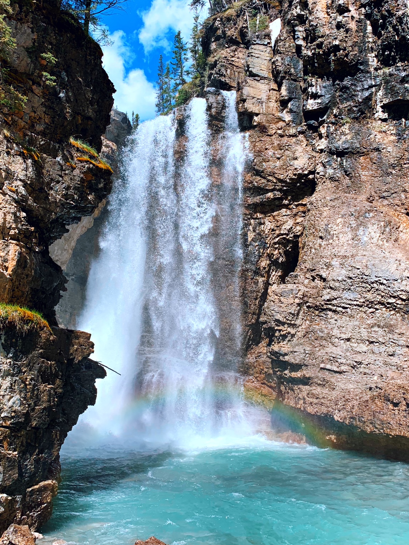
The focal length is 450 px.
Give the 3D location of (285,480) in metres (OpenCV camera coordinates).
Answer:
(2.15, 5.58, 12.51)

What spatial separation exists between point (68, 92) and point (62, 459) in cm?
1190

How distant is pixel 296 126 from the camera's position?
70.7 feet

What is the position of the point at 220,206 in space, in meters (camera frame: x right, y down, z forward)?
(0.80, -3.33, 22.68)

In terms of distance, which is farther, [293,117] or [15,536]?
[293,117]

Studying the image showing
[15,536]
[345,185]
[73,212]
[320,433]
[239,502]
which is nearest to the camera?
[15,536]

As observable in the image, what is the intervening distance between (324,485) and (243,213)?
1312cm

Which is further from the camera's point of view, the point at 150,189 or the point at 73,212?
the point at 150,189

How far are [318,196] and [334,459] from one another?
416 inches

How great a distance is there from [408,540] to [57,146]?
1240cm

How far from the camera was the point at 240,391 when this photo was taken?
20461 mm

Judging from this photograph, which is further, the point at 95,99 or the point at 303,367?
the point at 303,367

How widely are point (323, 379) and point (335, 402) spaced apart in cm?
100

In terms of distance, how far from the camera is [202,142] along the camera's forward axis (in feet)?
78.4

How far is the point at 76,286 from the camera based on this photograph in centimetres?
2650

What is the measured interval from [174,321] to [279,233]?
6754 millimetres

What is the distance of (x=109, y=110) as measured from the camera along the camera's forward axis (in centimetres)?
1540

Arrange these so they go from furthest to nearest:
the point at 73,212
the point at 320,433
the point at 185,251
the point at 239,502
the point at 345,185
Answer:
the point at 185,251
the point at 345,185
the point at 320,433
the point at 73,212
the point at 239,502

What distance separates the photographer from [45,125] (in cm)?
1234

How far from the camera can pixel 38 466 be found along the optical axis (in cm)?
957

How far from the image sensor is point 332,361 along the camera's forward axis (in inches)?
648

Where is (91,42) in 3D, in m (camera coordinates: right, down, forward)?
(-3.64, -7.40, 14.15)

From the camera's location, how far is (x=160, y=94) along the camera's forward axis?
1964 inches
